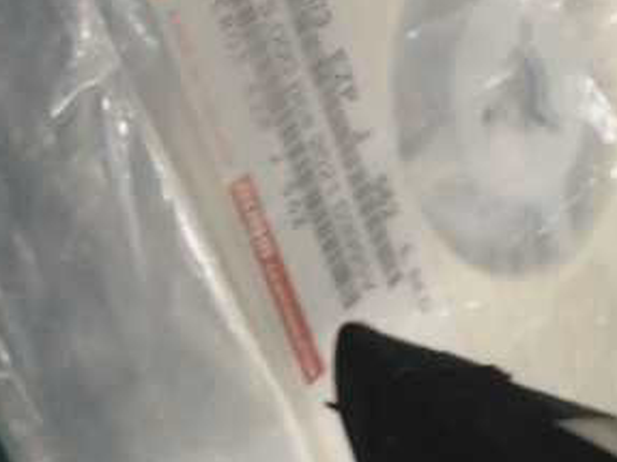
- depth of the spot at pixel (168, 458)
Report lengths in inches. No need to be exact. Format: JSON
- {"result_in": 7}
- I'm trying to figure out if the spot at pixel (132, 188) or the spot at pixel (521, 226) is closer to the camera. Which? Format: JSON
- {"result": "spot at pixel (132, 188)"}
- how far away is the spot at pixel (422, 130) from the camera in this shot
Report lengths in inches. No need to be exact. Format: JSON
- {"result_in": 8}
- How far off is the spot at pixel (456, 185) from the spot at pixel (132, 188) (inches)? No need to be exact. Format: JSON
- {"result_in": 2}
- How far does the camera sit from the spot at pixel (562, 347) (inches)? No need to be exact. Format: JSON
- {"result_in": 9}
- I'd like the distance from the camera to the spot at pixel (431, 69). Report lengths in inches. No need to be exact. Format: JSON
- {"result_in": 8}
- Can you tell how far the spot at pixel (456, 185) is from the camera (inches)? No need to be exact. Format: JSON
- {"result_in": 8}
